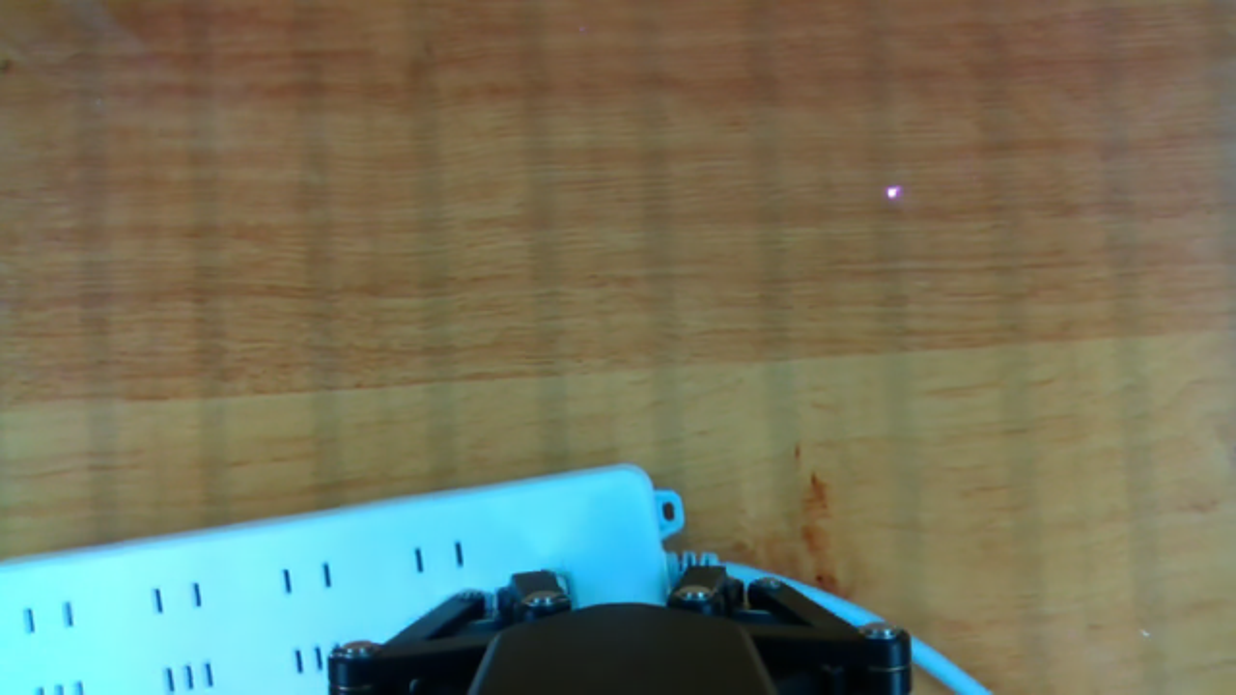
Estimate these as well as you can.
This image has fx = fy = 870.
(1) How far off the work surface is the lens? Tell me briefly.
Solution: It's 12.0 in up.
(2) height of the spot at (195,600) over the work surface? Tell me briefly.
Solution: Its height is 1.1 in.
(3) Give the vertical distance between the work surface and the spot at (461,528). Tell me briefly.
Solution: It's 1.1 in up.
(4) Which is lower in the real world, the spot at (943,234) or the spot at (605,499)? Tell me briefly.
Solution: It's the spot at (943,234).
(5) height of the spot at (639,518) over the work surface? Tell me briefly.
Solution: It's 1.0 in up.
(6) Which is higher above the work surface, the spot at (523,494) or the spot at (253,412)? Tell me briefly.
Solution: The spot at (523,494) is higher.
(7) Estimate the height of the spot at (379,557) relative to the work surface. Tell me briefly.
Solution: Its height is 1.1 in.
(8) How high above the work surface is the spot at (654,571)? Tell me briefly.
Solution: It's 1.0 in up.
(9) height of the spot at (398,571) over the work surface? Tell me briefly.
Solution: Its height is 1.1 in.
